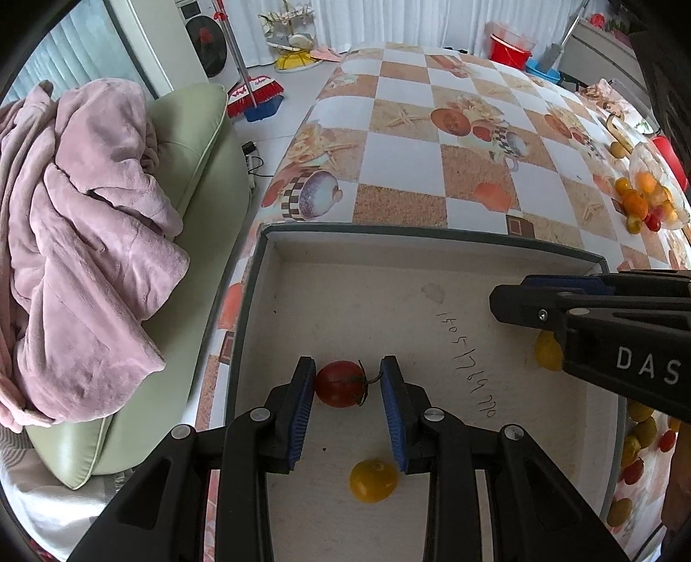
1. Along the viewing direction, how far away is the spot at (x=389, y=117)?
207 mm
2. Estimate how far from the lens the spot at (x=451, y=295) is.
138 mm
3. Measure the straight-line distance from the spot at (x=437, y=295) to the spot at (x=380, y=68).
317 mm
4. I'm trying to figure out if the spot at (x=437, y=295) or the spot at (x=172, y=194) is closer to the camera. Which?
the spot at (x=437, y=295)
